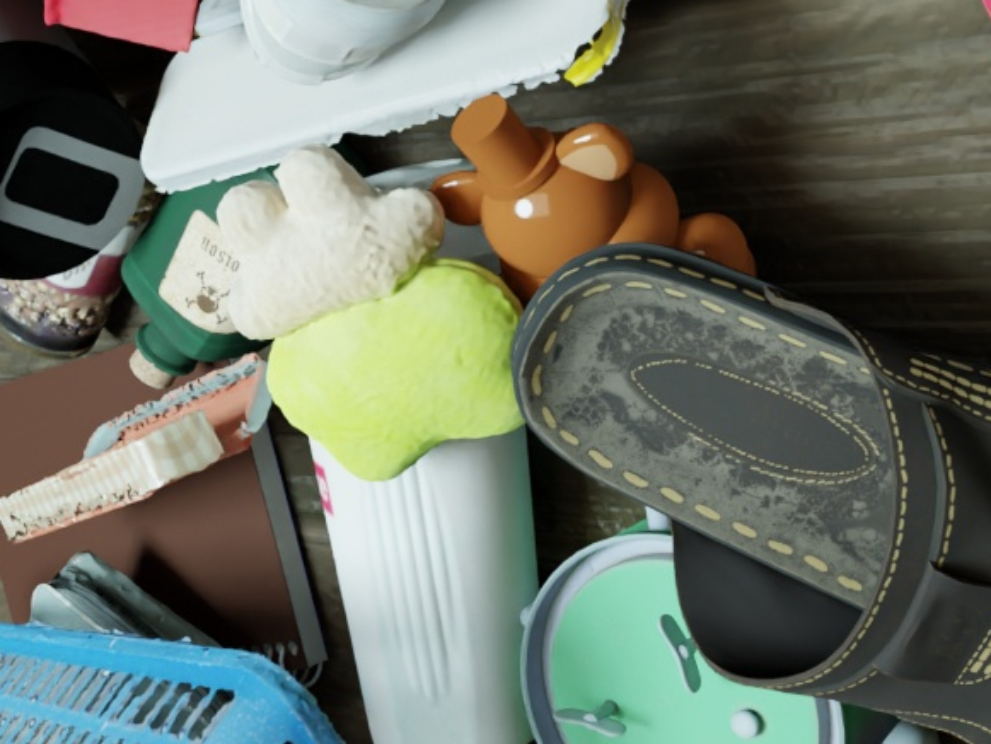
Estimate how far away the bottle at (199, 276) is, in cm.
64.4
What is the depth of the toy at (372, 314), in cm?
50.0
